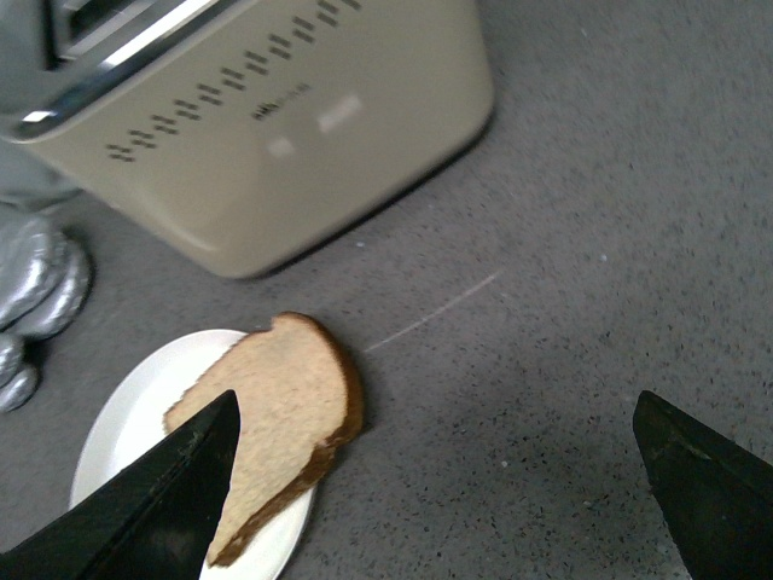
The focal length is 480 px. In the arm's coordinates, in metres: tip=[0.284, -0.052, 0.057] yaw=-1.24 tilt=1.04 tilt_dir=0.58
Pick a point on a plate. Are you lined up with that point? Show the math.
Plate: at (122, 424)
Where the gripper would land, going straight down: (532, 481)
Gap right in the image ≈ -0.277 m
Gap up in the image ≈ 0.043 m
Image right, in the arm's axes = (cos(yaw), sin(yaw)) = (cos(-1.24), sin(-1.24)) = (0.325, -0.946)
Image up, in the arm's axes = (-sin(yaw), cos(yaw)) = (0.946, 0.325)
Move = gap right * image right + gap up * image up = -0.277 * (0.325, -0.946) + 0.043 * (0.946, 0.325) = (-0.049, 0.276) m
New position = tip + move = (0.284, -0.052) + (-0.049, 0.276) = (0.235, 0.224) m
Length of the move = sqrt((-0.049)^2 + 0.276^2) = 0.280 m
Lined up (within 0.02 m)? 0.280 >= 0.02, so no
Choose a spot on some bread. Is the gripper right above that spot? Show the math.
Bread: at (284, 417)
Where the gripper would land, going straight down: (532, 481)
Gap right in the image ≈ -0.129 m
Gap up in the image ≈ 0.035 m
Image right, in the arm's axes = (cos(yaw), sin(yaw)) = (cos(-1.24), sin(-1.24)) = (0.325, -0.946)
Image up, in the arm's axes = (-sin(yaw), cos(yaw)) = (0.946, 0.325)
Move = gap right * image right + gap up * image up = -0.129 * (0.325, -0.946) + 0.035 * (0.946, 0.325) = (-0.009, 0.133) m
New position = tip + move = (0.284, -0.052) + (-0.009, 0.133) = (0.275, 0.081) m
Length of the move = sqrt((-0.009)^2 + 0.133^2) = 0.133 m
Lined up (within 0.02 m)? 0.133 >= 0.02, so no
